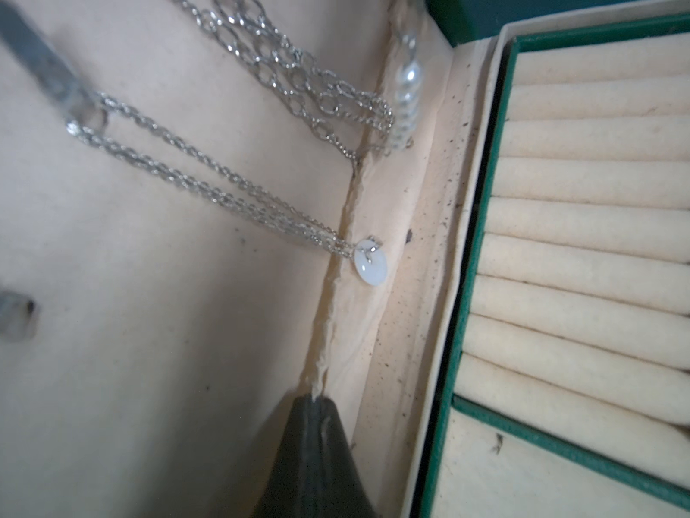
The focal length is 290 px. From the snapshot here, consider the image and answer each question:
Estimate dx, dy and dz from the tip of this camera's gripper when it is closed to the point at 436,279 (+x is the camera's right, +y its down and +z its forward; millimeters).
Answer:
(50, -39, 40)

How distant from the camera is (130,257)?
64mm

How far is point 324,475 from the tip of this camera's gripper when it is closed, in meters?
0.03

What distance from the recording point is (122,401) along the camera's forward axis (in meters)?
0.07

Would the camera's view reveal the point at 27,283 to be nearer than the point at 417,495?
Yes

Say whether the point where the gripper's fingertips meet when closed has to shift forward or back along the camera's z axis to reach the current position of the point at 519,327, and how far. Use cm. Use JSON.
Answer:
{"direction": "forward", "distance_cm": 2.5}

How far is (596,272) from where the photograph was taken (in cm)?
11.4

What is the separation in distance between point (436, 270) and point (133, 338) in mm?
116

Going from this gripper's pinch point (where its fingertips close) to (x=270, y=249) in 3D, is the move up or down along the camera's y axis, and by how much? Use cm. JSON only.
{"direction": "up", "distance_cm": 5.1}

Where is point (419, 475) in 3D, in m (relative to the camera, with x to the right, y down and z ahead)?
(0.031, 0.087, 0.131)

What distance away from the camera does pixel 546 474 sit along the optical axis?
0.358 feet

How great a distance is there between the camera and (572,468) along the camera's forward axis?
10.7 cm

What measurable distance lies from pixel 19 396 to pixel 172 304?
3.3 centimetres

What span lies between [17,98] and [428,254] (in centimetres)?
13.6

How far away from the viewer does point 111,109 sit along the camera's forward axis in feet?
0.18

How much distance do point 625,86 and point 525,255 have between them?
0.07 m

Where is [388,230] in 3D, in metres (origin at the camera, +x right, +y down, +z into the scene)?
(0.019, -0.012, 0.134)

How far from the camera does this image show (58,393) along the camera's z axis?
0.06 meters

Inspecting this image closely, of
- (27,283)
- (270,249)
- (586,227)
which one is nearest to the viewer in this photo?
(27,283)

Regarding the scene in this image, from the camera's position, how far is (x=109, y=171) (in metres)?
0.06

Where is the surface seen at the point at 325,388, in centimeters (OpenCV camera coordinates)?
(-0.9, 4.9, 11.9)

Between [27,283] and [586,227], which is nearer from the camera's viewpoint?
[27,283]

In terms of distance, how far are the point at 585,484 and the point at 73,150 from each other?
0.17 meters

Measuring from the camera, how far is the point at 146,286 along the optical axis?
0.07m

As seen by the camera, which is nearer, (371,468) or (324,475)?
(324,475)

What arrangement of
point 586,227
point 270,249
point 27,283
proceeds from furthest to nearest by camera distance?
point 586,227 → point 270,249 → point 27,283
